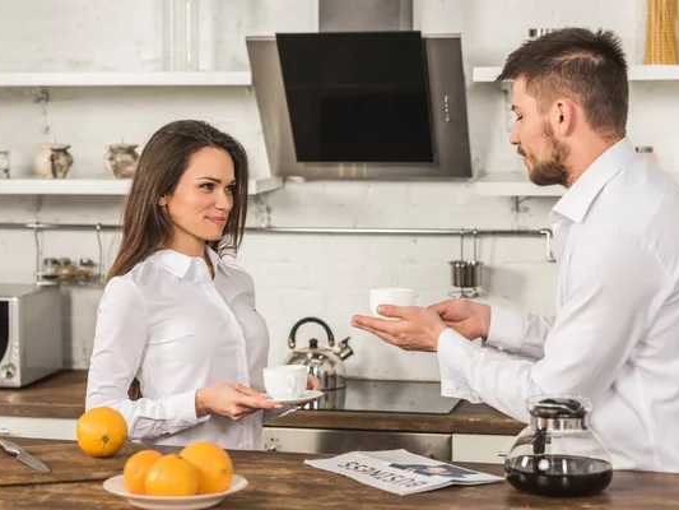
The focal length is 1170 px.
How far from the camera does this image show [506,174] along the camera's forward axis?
4230 millimetres

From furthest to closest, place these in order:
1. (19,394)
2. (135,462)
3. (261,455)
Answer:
1. (19,394)
2. (261,455)
3. (135,462)

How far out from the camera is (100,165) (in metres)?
4.49

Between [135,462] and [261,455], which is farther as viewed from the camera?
[261,455]

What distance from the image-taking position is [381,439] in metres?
3.70

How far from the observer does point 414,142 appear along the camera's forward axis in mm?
4134

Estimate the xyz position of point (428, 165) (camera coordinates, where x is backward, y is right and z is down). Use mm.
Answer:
(-4225, 321, -323)

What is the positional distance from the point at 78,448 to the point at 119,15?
2.42 m

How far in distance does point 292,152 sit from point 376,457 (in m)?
2.08

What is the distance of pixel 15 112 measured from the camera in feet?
14.9

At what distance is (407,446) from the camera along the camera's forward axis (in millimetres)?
3687

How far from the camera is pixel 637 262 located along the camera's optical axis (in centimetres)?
219

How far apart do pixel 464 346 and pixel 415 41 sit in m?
1.79

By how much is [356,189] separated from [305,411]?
3.21 feet

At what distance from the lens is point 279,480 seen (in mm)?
2156

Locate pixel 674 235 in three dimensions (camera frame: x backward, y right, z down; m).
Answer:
(-2.22, 0.63, -0.04)

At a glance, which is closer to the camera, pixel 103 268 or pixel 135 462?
pixel 135 462

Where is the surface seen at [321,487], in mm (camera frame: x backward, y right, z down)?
(-2105, -32, 418)

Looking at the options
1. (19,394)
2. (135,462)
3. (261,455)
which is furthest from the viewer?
(19,394)

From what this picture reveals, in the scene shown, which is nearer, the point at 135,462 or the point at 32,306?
the point at 135,462

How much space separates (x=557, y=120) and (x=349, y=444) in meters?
1.62

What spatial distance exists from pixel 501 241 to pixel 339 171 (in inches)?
25.3

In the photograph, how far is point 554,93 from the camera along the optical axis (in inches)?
94.7
